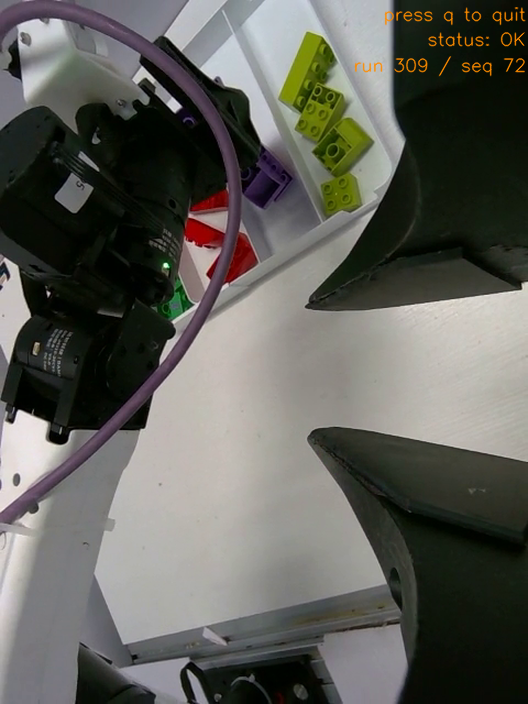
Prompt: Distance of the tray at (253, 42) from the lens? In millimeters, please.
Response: 469 mm.

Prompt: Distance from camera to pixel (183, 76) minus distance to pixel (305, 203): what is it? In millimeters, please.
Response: -216 mm.

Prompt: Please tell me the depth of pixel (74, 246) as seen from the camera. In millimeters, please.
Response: 222 mm.

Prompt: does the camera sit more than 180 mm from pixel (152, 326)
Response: Yep.

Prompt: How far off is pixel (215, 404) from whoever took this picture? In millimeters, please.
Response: 557 mm.

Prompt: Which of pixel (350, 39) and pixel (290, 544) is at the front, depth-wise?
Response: Pixel (350, 39).

